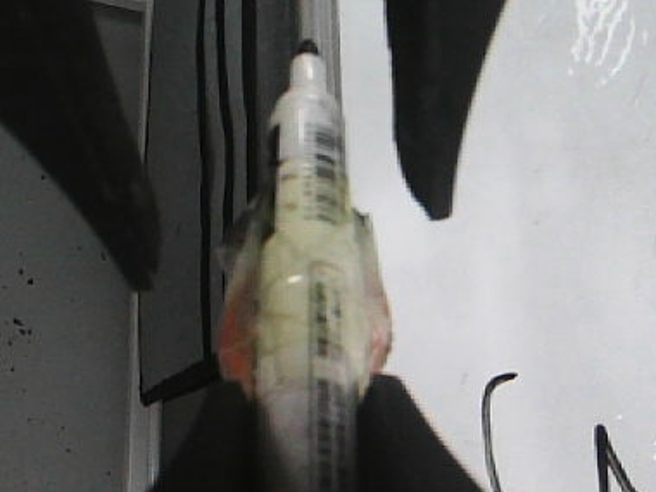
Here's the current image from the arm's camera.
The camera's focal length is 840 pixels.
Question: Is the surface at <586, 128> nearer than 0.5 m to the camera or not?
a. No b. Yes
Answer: b. Yes

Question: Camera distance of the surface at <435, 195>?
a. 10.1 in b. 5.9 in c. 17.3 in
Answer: b. 5.9 in

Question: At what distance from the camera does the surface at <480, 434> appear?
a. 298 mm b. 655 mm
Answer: a. 298 mm

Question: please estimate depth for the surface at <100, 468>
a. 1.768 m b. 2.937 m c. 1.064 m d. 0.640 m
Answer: c. 1.064 m

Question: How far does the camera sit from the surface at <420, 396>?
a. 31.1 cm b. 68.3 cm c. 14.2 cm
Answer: a. 31.1 cm

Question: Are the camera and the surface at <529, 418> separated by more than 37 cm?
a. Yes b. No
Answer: b. No

